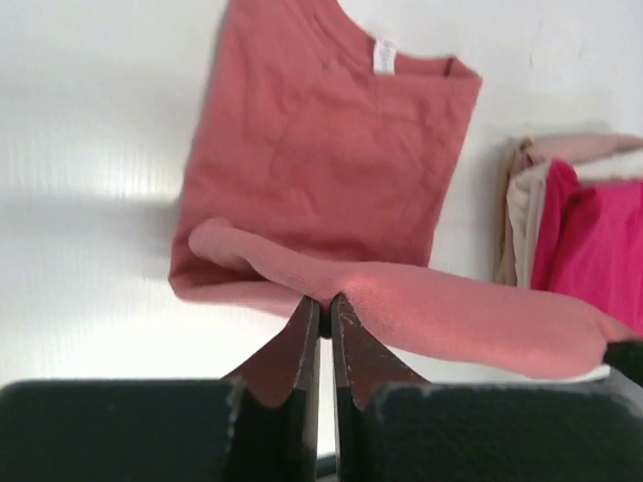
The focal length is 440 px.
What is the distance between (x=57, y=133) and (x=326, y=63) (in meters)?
0.19

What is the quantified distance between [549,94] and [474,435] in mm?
561

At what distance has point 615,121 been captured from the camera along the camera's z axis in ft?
1.93

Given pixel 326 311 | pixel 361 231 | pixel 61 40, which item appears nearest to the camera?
pixel 326 311

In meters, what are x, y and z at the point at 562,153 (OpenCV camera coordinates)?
(0.251, -0.092, 0.454)

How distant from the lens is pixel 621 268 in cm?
42.2

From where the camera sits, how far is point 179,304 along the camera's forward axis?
12.85 inches

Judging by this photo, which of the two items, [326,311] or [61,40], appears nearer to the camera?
[326,311]

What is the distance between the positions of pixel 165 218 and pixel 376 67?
0.21 m

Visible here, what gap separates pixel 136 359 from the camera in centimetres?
31.5

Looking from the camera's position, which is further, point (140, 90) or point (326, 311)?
point (140, 90)

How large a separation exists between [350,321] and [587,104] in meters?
0.57

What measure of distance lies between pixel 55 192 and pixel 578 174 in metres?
0.46

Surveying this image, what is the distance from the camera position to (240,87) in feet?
1.02

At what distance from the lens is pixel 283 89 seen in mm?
326

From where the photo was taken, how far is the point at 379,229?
388 millimetres

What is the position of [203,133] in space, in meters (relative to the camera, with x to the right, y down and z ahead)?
(-0.081, -0.073, 0.302)

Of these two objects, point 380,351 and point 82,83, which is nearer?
point 380,351

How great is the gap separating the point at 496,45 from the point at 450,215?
0.18 metres

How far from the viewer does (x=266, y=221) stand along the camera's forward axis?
12.91 inches

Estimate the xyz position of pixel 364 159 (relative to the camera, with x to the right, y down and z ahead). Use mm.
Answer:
(34, -67, 366)

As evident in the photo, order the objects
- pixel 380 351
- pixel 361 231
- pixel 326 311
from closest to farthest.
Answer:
pixel 380 351, pixel 326 311, pixel 361 231

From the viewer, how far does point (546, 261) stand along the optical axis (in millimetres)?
412
